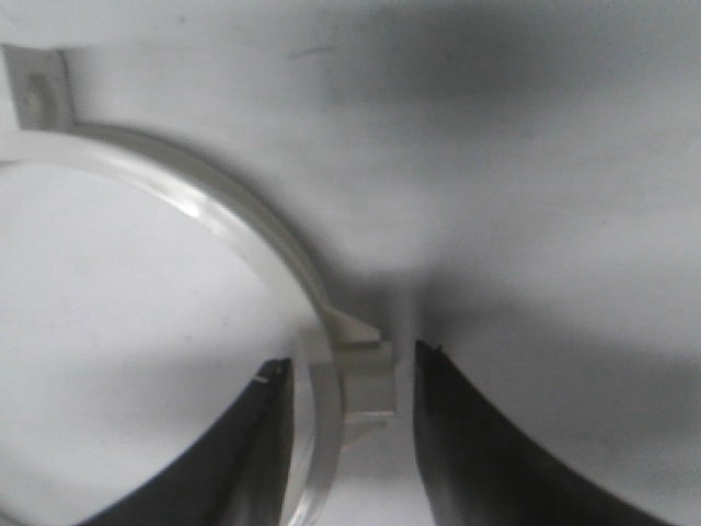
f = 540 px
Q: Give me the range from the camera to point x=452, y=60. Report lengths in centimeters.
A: 12.0 centimeters or so.
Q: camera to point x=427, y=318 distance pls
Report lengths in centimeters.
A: 13.5 centimeters.
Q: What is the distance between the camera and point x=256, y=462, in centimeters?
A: 8.0 centimeters, roughly.
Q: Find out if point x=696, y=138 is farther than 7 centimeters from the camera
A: yes
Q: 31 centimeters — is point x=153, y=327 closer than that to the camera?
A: yes
